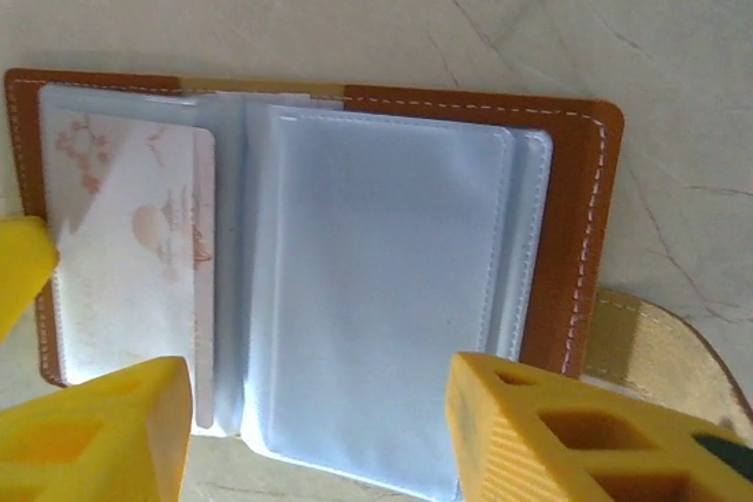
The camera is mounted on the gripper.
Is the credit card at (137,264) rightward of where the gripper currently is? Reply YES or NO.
NO
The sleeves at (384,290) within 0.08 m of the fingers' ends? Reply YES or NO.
YES
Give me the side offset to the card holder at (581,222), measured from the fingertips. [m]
right: 0.057 m
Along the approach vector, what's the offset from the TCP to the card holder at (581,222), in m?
approx. 0.032 m
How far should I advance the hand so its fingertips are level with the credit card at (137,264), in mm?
approx. 54 mm
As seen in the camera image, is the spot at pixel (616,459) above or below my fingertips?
below
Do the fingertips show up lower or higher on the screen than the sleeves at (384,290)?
lower
